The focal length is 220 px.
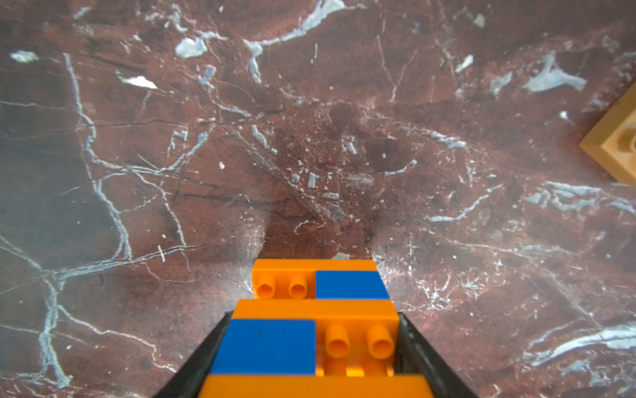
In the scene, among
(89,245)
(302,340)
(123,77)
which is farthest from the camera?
(89,245)

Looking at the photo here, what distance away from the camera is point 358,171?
0.109 metres

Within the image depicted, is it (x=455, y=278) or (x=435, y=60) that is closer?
(x=435, y=60)

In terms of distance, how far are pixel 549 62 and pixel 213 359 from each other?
0.169 metres

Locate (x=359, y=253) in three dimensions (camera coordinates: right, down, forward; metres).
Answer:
(0.025, 0.029, 0.120)

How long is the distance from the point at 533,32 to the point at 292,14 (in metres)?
0.101

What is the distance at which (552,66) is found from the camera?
0.096 metres

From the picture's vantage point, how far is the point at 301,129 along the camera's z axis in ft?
0.341

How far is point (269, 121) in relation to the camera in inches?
4.06

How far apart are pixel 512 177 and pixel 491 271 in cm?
4.9

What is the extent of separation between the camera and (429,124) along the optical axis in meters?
0.103

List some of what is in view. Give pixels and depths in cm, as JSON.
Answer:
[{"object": "table", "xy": [310, 138], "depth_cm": 10.5}]

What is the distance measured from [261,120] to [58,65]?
3.57 inches

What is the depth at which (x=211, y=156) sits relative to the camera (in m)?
0.107

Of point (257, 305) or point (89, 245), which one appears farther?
point (89, 245)

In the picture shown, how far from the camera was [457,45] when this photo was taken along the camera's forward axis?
0.310 feet

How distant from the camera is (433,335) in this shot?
0.134 metres

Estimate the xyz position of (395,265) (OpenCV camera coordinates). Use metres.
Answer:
(0.045, 0.035, 0.122)
